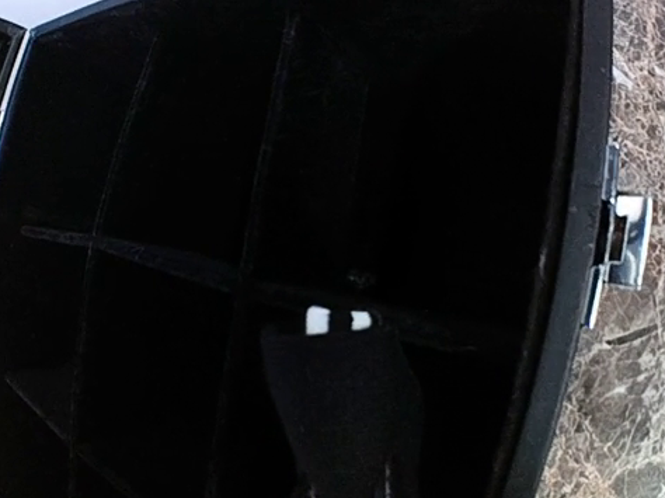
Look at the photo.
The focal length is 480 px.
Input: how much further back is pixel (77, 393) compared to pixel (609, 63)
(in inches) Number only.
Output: 3.8
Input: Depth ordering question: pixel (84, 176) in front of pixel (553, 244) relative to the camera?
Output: No.
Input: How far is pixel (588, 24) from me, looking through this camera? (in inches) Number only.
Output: 2.8
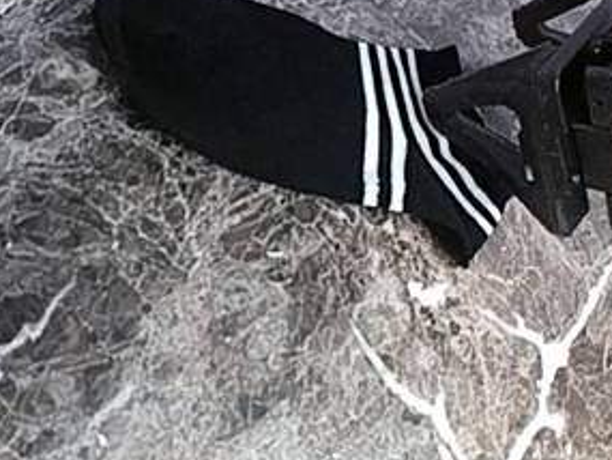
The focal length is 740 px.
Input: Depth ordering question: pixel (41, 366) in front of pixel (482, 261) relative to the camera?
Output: Yes.
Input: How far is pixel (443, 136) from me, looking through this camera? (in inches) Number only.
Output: 11.5
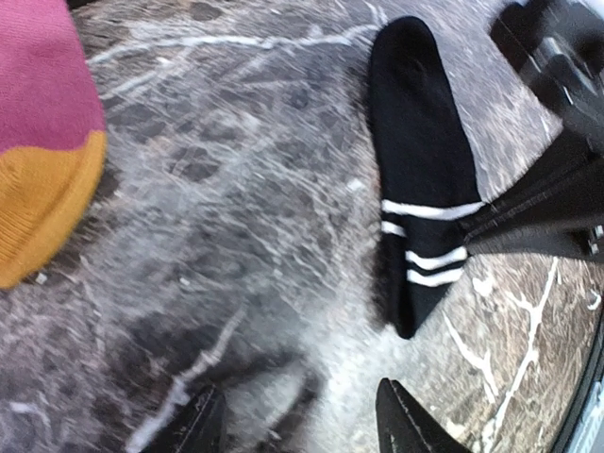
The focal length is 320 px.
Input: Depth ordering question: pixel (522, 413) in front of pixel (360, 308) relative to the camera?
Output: No.
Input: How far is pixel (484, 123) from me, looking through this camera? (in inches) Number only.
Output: 7.7
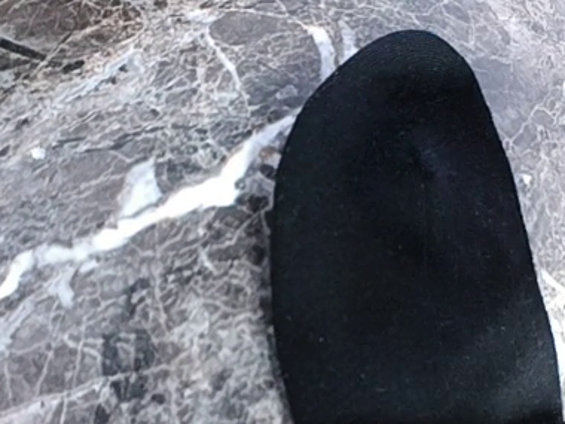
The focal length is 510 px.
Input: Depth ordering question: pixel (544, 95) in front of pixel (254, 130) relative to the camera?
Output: No.
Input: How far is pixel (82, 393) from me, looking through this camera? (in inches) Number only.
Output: 3.5
